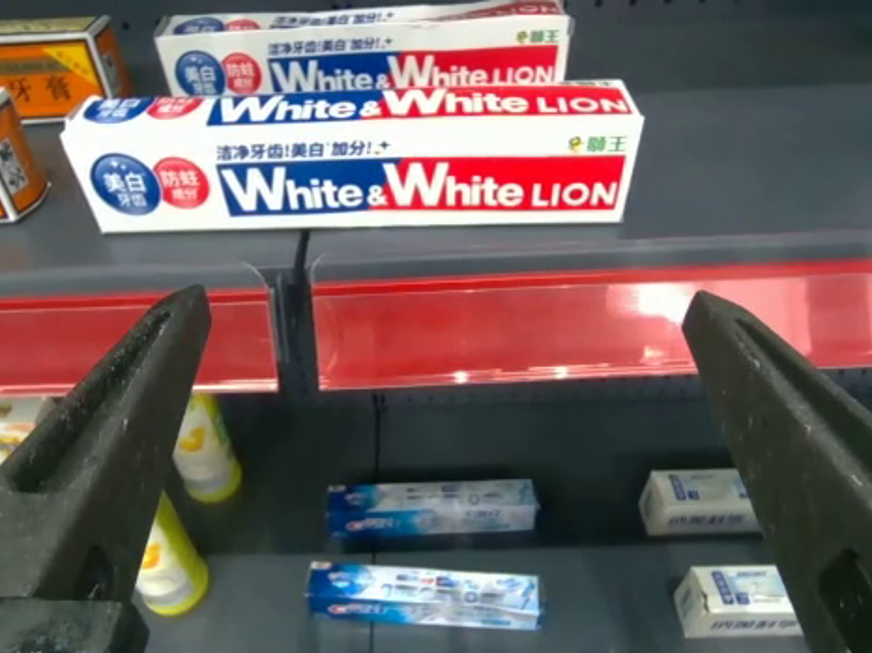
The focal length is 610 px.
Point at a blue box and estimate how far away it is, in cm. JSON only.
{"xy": [375, 511], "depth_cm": 58.6}
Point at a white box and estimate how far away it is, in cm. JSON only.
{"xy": [496, 40], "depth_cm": 30.4}
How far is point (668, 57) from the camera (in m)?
0.363
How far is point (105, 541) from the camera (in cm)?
8.6
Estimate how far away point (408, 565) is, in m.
0.580
